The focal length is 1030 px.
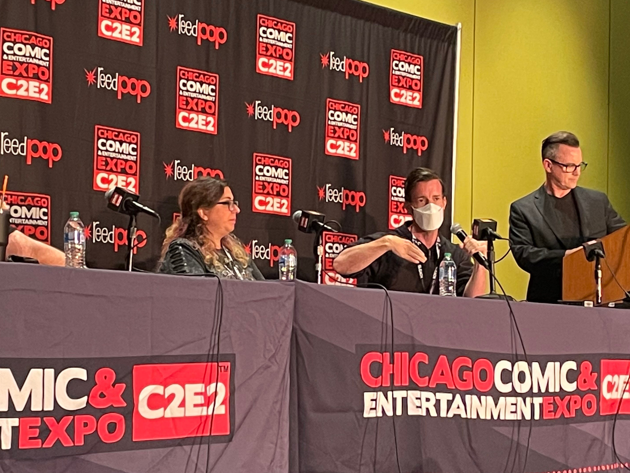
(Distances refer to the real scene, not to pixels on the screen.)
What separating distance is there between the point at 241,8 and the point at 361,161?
99cm

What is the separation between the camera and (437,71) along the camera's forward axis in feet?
18.6

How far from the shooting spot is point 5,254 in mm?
2822

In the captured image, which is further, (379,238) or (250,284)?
(379,238)

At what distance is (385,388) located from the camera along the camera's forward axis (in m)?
2.91

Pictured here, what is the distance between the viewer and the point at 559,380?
10.9ft

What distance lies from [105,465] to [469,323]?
1.24m

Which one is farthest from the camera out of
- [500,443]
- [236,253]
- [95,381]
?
[236,253]

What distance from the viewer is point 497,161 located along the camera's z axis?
6.06 meters

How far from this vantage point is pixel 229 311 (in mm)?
2652

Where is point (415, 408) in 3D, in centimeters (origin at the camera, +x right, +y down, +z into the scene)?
(29, 50, 297)

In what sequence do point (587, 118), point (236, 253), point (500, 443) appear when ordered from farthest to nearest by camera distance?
point (587, 118) → point (236, 253) → point (500, 443)

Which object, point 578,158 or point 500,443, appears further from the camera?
point 578,158

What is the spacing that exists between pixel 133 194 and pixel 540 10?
12.5ft

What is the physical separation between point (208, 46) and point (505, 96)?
2.11 m

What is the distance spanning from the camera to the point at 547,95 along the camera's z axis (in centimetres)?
637

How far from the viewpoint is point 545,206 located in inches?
177

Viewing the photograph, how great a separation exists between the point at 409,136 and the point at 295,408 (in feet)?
9.69

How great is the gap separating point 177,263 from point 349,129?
5.87 feet

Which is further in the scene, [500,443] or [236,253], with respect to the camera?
[236,253]

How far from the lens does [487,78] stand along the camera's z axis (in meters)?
6.06

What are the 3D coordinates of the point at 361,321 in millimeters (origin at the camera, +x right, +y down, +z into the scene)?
(131, 237, 2883)

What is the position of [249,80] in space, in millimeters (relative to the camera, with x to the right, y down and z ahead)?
(-311, -740, 4926)
